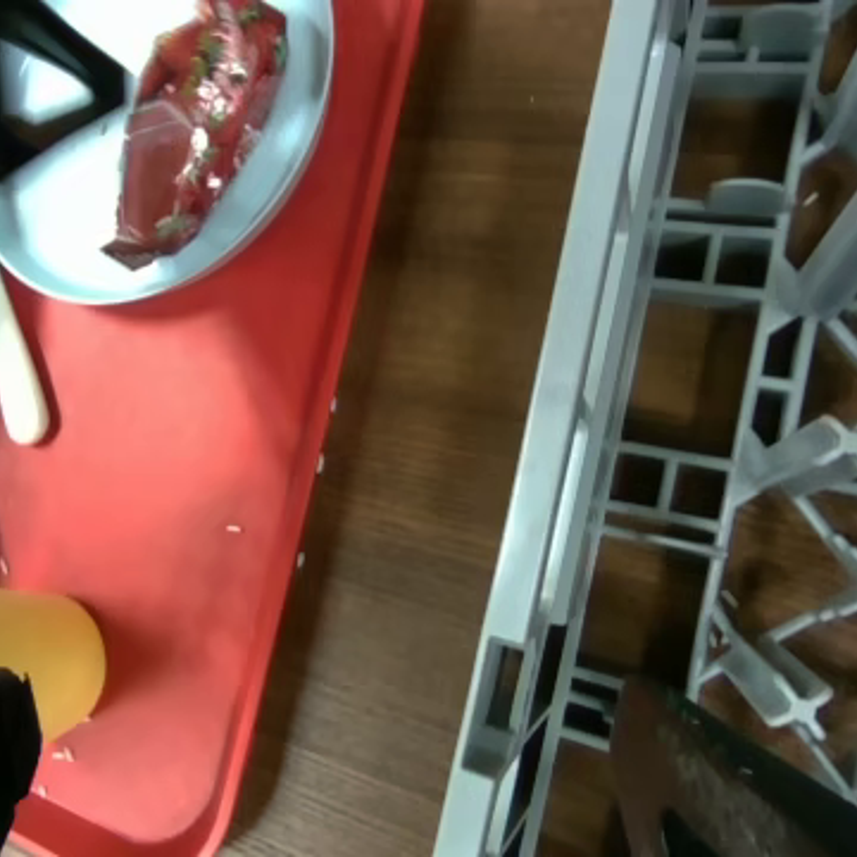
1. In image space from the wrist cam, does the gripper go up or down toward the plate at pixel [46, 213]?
up
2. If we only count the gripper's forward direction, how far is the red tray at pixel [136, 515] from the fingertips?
8.0 in
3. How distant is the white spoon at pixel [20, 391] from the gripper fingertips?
11.1 in
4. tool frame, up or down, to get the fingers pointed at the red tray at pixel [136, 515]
down
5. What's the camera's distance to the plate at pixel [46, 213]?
14.0 in
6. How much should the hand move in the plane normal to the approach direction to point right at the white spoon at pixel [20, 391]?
left by 5.2 in; down by 2.2 in
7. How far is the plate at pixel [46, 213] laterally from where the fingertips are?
left by 5.0 in
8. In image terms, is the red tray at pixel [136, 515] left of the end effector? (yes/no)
yes
